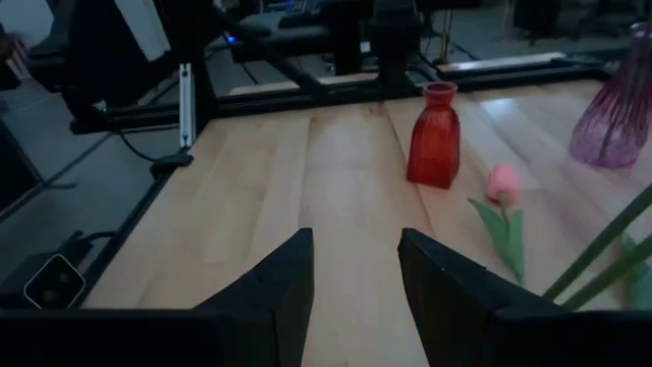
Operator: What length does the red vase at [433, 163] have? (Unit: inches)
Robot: I'd put the red vase at [433, 163] at 4.4 in.
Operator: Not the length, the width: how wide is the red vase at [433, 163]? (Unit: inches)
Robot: Probably around 2.1 in.
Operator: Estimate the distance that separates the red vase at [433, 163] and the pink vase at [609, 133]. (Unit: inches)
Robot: About 8.0 in.
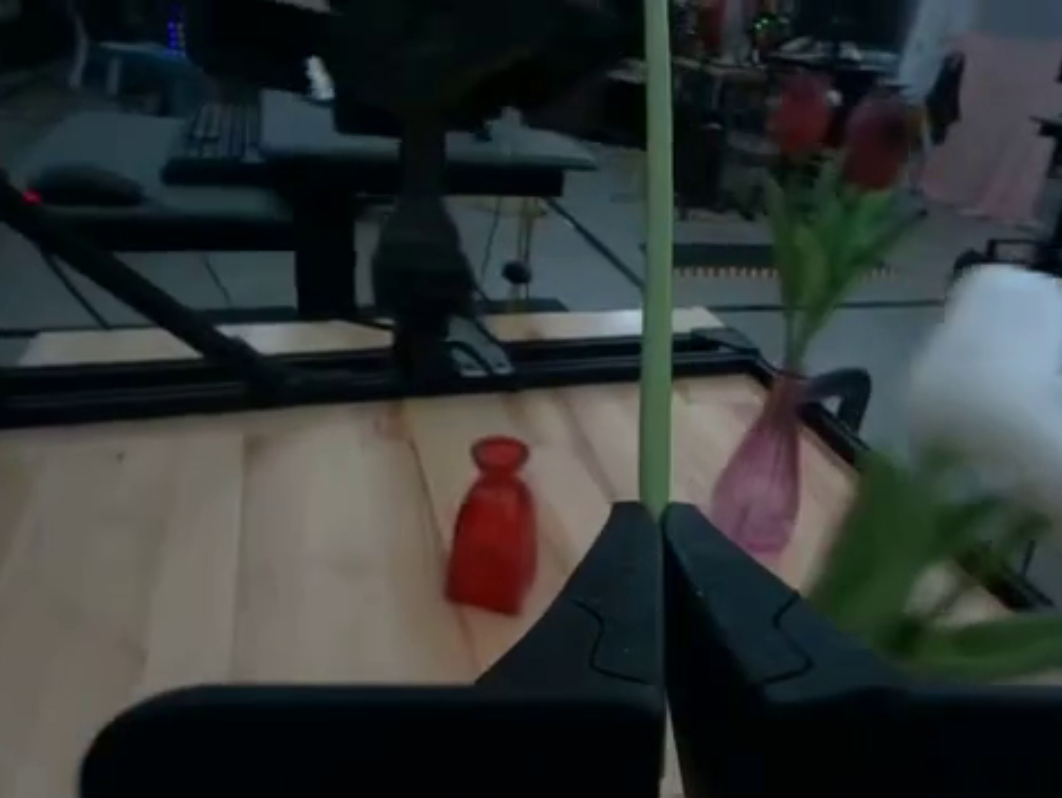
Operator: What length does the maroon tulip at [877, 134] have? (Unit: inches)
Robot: I'd put the maroon tulip at [877, 134] at 1.8 in.
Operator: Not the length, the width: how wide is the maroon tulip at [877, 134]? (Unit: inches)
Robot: Probably around 1.3 in.
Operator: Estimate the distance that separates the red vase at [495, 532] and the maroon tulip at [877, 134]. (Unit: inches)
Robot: About 12.3 in.
